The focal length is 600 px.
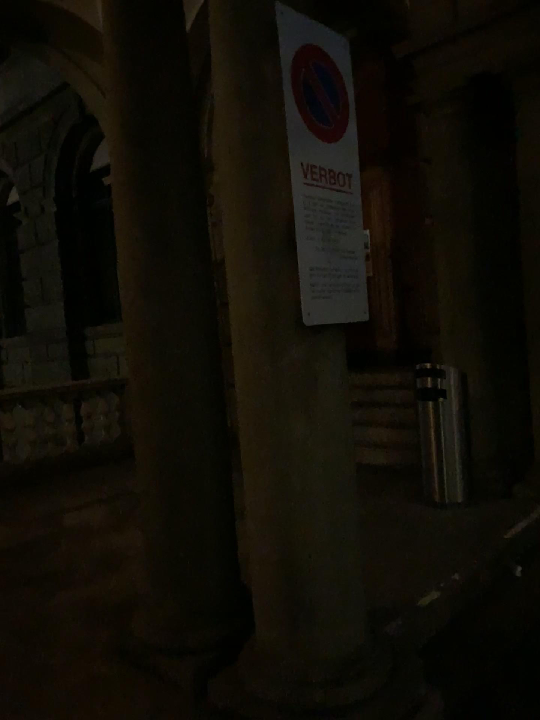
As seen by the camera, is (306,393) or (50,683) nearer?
(306,393)

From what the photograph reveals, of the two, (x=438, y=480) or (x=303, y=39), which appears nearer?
(x=303, y=39)

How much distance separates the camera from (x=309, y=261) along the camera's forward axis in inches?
76.7

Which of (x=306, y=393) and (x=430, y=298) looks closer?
(x=306, y=393)

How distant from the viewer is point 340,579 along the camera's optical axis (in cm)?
205

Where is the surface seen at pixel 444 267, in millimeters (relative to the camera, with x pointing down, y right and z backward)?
(-672, 1390, -4723)

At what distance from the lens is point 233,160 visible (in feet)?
6.68

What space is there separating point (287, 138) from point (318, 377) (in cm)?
80

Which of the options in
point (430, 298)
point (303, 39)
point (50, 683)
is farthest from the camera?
point (430, 298)

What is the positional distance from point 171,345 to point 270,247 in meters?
0.71

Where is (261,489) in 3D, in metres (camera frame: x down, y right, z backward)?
(0.47, -0.02, -2.06)

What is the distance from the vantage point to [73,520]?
455 cm

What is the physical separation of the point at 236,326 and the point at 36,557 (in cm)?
264

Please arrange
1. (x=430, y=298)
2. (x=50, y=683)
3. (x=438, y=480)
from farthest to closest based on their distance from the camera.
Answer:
1. (x=430, y=298)
2. (x=438, y=480)
3. (x=50, y=683)

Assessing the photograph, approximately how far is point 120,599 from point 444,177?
377cm

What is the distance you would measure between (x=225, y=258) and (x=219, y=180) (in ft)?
0.89

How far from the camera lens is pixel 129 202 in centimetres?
247

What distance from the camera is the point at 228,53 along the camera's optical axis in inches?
79.2

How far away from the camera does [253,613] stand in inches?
85.0

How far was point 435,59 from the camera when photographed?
181 inches

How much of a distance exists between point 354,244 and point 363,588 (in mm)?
1249

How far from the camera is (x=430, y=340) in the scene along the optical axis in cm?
476

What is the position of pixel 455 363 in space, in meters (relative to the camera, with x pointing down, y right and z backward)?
(0.09, 1.49, -4.76)
